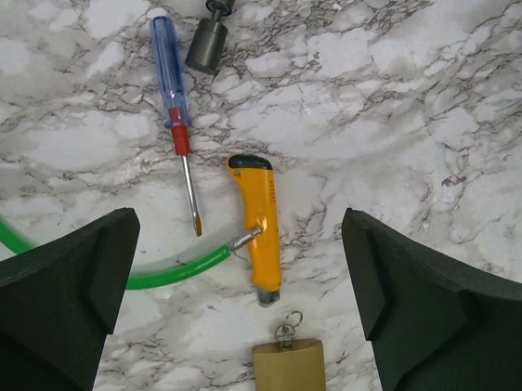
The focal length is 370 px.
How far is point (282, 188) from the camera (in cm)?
34.2
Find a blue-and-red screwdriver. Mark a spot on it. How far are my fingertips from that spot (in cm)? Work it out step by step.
Where the fingertips would meet: pixel (239, 218), depth ≈ 14.9 cm
Blue-and-red screwdriver: pixel (171, 82), depth ≈ 31.1 cm
Forward = object depth - fingertip depth = 31.1 - 14.9 = 16.2 cm
Right of the fingertips ≈ -6.5 cm
Down from the fingertips ≈ -9.6 cm
Total distance = √(forward² + right² + down²) = √(16.2² + (-6.5)² + (-9.6)²) = 19.9 cm
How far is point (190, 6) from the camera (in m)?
0.327
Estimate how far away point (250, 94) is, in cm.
33.5
